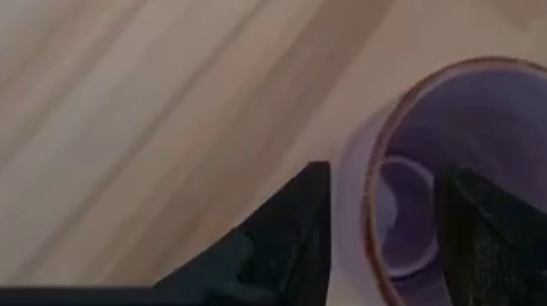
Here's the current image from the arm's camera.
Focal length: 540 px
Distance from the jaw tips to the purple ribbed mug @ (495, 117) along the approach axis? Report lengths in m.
0.06 meters.
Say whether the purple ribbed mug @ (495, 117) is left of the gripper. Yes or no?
No.
